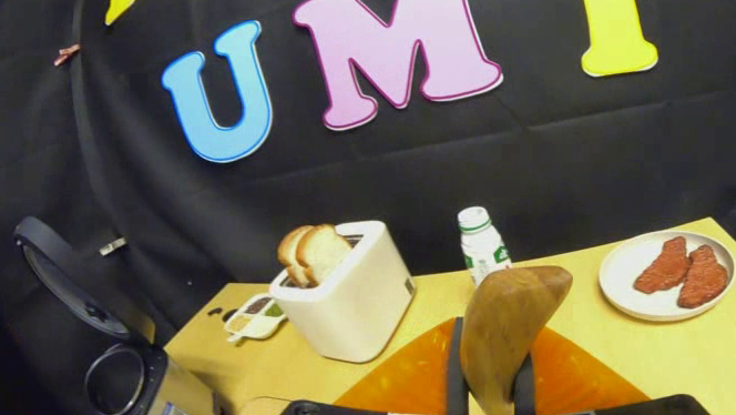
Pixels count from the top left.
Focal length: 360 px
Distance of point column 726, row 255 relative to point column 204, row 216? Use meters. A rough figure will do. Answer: Somewhere around 1.11 meters.
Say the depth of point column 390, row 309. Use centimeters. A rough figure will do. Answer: 55 centimeters or so.
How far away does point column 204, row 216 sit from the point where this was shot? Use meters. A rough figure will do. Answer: I'd say 0.90 meters.
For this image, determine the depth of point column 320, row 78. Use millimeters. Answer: 666 millimeters.
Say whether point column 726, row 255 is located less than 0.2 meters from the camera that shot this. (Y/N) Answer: N
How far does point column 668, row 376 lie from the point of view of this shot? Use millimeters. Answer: Its depth is about 237 millimeters.
